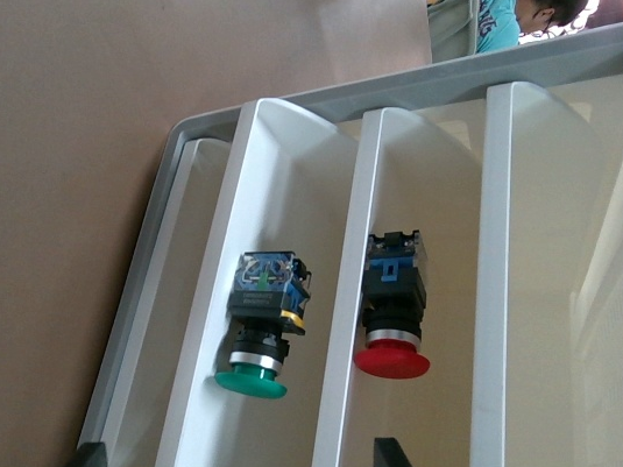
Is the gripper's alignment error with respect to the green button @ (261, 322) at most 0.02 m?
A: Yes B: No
B
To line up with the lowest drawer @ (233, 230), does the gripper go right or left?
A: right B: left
B
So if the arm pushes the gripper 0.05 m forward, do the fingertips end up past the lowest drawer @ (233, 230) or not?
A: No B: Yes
A
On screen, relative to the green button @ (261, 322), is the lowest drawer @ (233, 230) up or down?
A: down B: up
B
